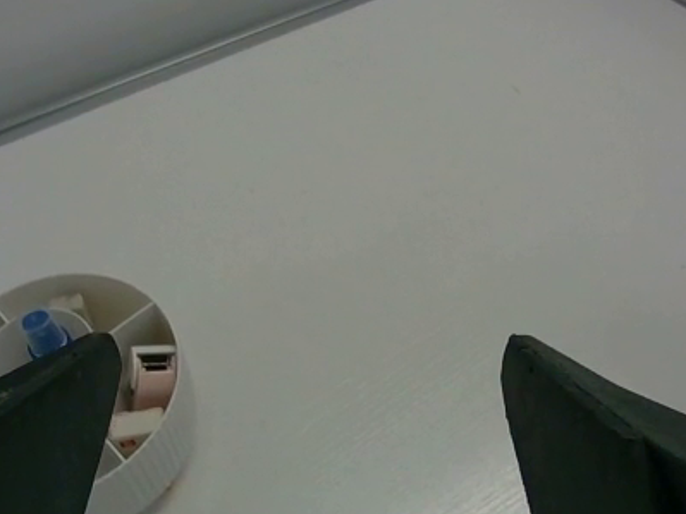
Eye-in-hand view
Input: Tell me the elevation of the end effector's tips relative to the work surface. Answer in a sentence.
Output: The tips are 12.1 inches up.
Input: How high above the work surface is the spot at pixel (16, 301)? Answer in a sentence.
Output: Its height is 3.5 inches.
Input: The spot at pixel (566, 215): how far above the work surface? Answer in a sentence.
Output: It's 0.0 inches up.
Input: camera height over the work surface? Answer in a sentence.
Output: It's 17.2 inches up.
